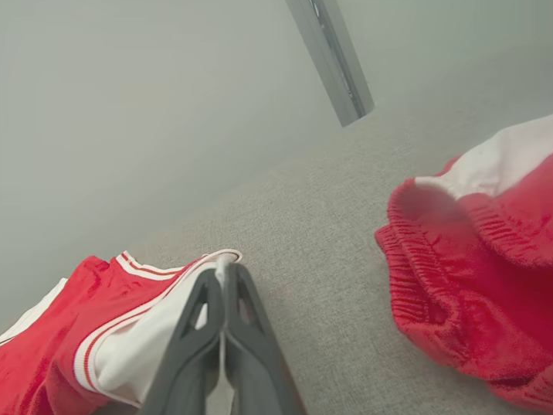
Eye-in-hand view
Camera distance of the spot at (337,37)?
A: 66.8 cm
B: 39.3 cm
A
What's the distance from my viewpoint to the spot at (148,100)?
A: 65.9 cm
B: 134.6 cm
C: 32.2 cm
D: 15.8 cm
A
How far is the spot at (529,210) from where the picture was taken?
A: 16.5 cm
B: 29.2 cm
A
Is the gap between the camera and the spot at (466,375) smaller than 30 cm?
A: No
B: Yes
B
Who is nearer to the camera, the spot at (330,21) or the spot at (425,151)?
A: the spot at (425,151)
B: the spot at (330,21)
A
is the spot at (298,284) closer than 50 cm to the camera
A: Yes
B: No
A
